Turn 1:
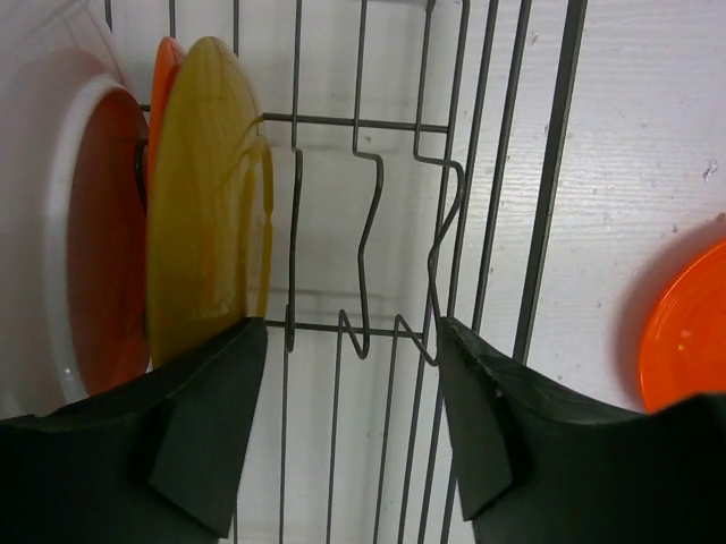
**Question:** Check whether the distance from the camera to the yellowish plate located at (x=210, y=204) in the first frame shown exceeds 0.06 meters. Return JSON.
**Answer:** {"answer": true}

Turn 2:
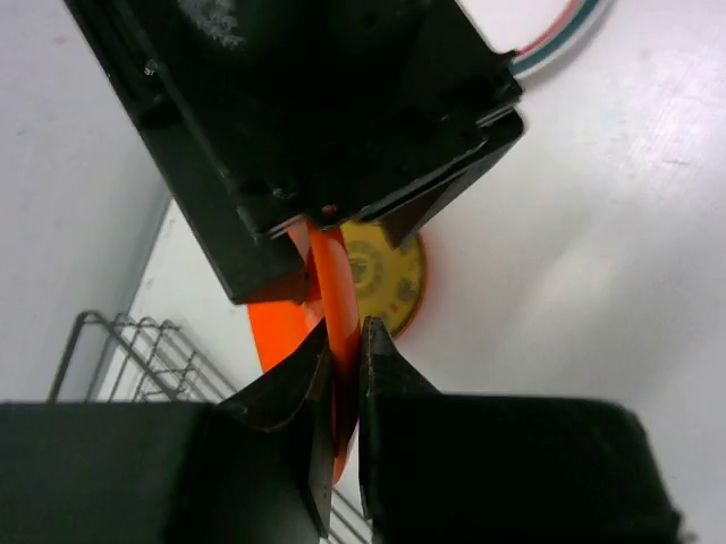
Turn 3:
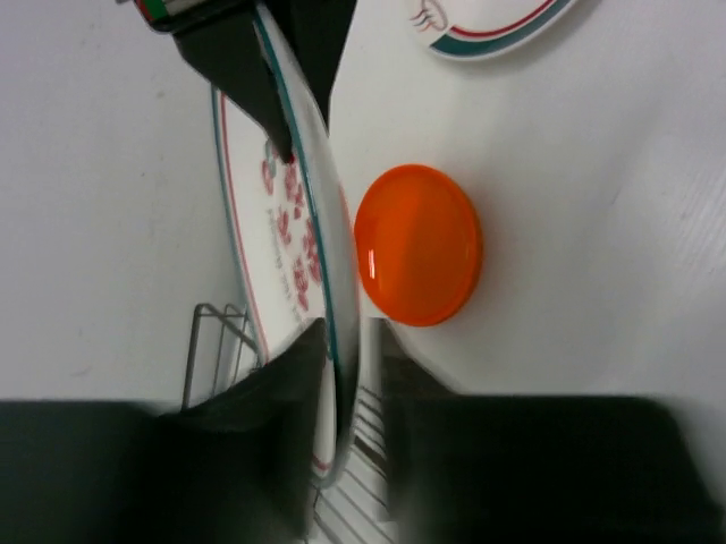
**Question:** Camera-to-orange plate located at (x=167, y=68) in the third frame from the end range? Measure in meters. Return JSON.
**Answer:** {"answer_m": 0.126}

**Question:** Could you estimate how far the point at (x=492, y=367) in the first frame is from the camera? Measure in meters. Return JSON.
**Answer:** {"answer_m": 0.097}

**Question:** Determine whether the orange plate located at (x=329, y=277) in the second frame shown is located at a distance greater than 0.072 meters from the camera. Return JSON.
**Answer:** {"answer": true}

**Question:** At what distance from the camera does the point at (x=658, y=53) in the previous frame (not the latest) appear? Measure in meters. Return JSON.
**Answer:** {"answer_m": 0.304}

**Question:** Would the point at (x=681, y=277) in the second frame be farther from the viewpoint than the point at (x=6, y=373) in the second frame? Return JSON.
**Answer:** {"answer": false}

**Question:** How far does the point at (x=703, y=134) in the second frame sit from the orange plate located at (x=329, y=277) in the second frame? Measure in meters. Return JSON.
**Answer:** {"answer_m": 0.308}

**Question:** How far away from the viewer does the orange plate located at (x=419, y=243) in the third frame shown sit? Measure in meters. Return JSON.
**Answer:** {"answer_m": 0.428}

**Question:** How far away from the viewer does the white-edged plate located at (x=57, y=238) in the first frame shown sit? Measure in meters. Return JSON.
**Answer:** {"answer_m": 0.106}

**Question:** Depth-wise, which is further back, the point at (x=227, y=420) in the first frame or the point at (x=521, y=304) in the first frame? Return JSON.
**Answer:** {"answer": "point at (x=521, y=304) in the first frame"}

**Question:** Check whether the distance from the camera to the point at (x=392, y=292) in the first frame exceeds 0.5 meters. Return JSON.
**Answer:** {"answer": false}

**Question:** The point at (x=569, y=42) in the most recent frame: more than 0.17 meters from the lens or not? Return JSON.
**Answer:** {"answer": true}

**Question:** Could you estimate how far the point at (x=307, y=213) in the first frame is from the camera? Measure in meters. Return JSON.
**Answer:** {"answer_m": 0.246}

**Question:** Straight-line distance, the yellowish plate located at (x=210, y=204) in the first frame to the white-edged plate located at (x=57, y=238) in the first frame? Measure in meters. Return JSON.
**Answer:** {"answer_m": 0.037}

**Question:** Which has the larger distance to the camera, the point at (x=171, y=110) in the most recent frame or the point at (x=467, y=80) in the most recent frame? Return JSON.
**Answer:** {"answer": "point at (x=171, y=110) in the most recent frame"}

